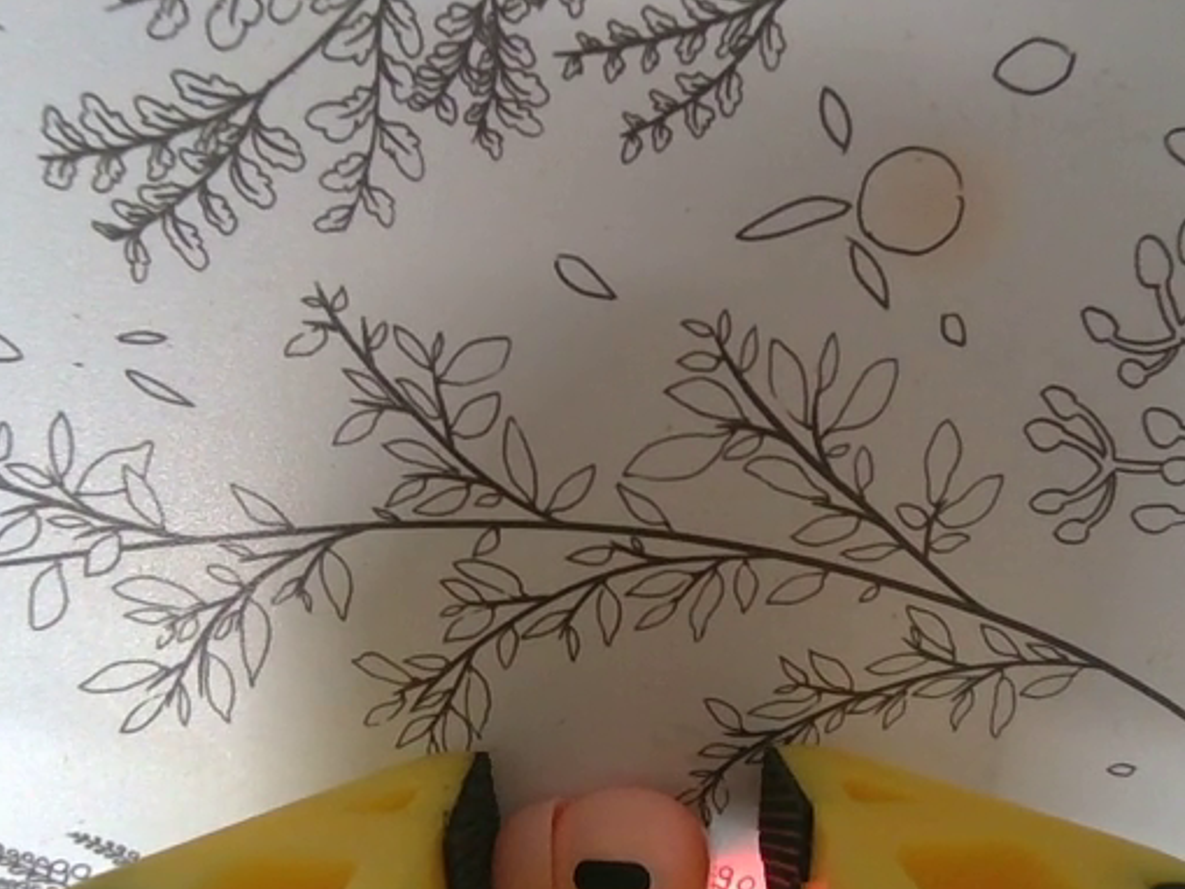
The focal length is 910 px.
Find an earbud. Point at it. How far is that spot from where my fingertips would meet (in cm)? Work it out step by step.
Where the fingertips would meet: at (630, 790), depth ≈ 9.3 cm
Earbud: at (604, 869), depth ≈ 8.4 cm
Forward = object depth - fingertip depth = 8.4 - 9.3 = -0.9 cm
Right of the fingertips ≈ -0.3 cm
Down from the fingertips ≈ 0.4 cm
Distance = √(forward² + right² + down²) = √((-0.9)² + (-0.3)² + 0.4²) = 1.0 cm
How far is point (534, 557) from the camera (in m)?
0.084
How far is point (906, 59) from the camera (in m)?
0.071
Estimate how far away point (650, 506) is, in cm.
8.3
